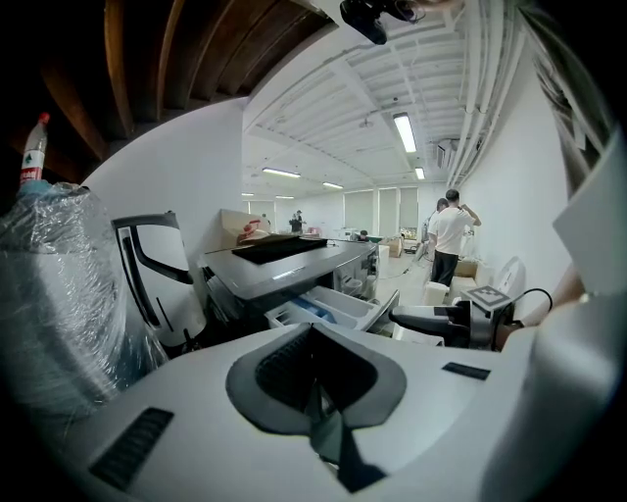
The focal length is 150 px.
Say the depth of the spot at pixel 288,143. Answer in a sentence.
From the viewpoint of this photo, the spot at pixel 288,143 is 2.41 meters away.
Say the depth of the spot at pixel 260,210. Answer in a sentence.
From the viewpoint of this photo, the spot at pixel 260,210 is 5.59 meters away.
Say the depth of the spot at pixel 233,220. Answer in a sentence.
From the viewpoint of this photo, the spot at pixel 233,220 is 1.39 meters away.
Say the depth of the spot at pixel 386,189. Answer in a sentence.
From the viewpoint of this photo, the spot at pixel 386,189 is 4.50 meters away.
Say the depth of the spot at pixel 285,220. Answer in a sentence.
From the viewpoint of this photo, the spot at pixel 285,220 is 5.63 meters away.
Say the depth of the spot at pixel 383,262. Answer in a sentence.
From the viewpoint of this photo, the spot at pixel 383,262 is 3.47 meters away.
